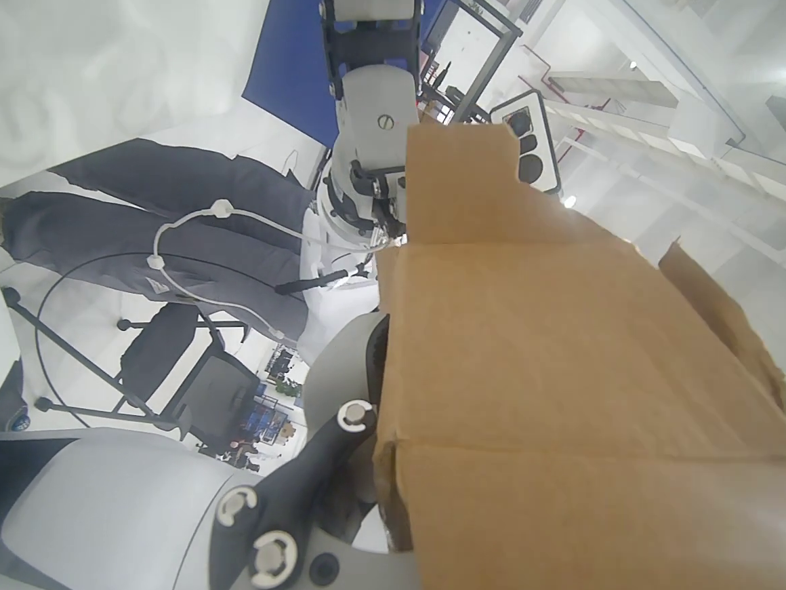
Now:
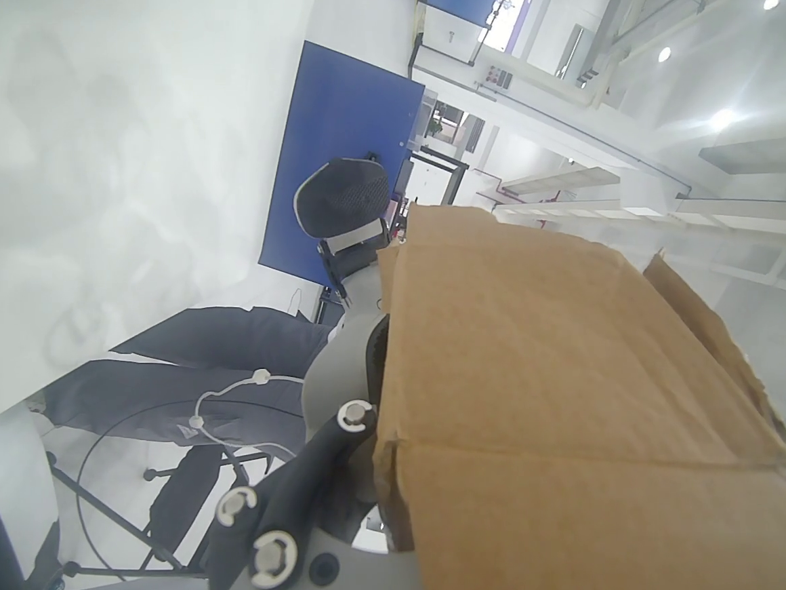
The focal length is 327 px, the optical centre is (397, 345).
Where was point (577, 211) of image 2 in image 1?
[621, 129]
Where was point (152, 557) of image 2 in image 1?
[125, 403]
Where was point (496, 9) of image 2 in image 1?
out of view
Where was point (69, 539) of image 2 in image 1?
[37, 377]
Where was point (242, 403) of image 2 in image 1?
[218, 266]
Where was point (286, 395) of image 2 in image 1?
[266, 264]
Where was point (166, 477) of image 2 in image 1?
[139, 330]
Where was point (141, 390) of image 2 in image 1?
[105, 233]
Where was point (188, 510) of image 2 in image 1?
[162, 365]
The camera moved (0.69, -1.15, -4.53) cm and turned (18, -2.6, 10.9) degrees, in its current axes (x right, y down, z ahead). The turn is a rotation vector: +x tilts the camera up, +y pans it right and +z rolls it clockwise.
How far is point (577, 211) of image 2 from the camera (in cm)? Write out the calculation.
Same point in image 1: (621, 129)
Lens distortion: too large to triangulate
Estimated depth: about 611.9 cm
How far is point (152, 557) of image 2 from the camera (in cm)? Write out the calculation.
Same point in image 1: (125, 403)
Lens distortion: too large to triangulate
Estimated depth: about 120.9 cm
